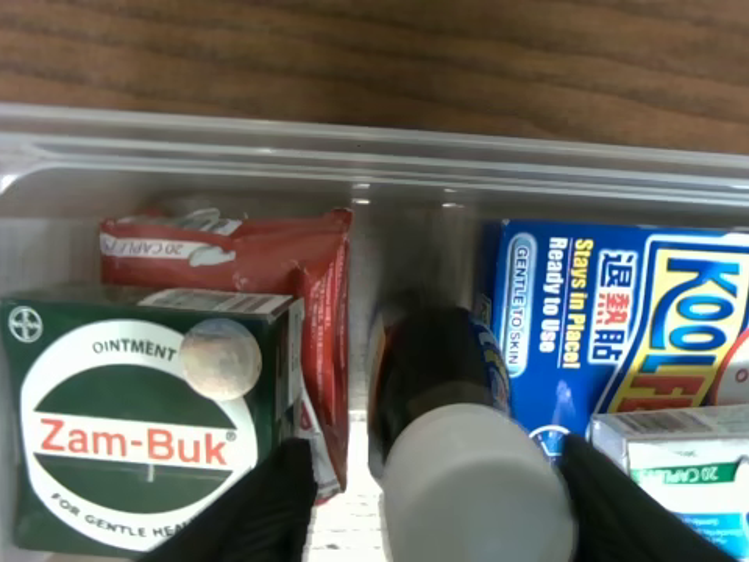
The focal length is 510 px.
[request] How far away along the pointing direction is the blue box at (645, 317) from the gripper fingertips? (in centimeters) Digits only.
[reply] 7.1
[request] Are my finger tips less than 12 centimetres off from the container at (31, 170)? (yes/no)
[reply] no
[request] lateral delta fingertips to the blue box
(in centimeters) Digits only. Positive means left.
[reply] -7.3
